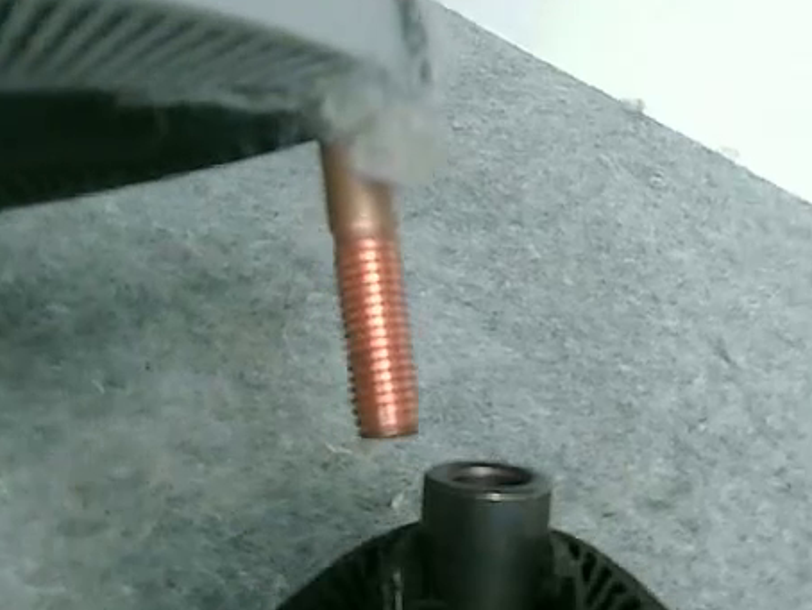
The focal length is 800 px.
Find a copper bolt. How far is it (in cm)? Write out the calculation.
Location: (363, 224)
Edge pixels: (356, 173), (391, 438)
Size in the image = √((391 - 356)² + (438 - 173)²) = 267 px
True size ≈ 3.7 cm
Distance = focal length · true size / size in the image = 800 · 3.7 / 267 = 11.1 cm
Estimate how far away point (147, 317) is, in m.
0.263
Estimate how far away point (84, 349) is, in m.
0.248
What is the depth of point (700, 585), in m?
0.242
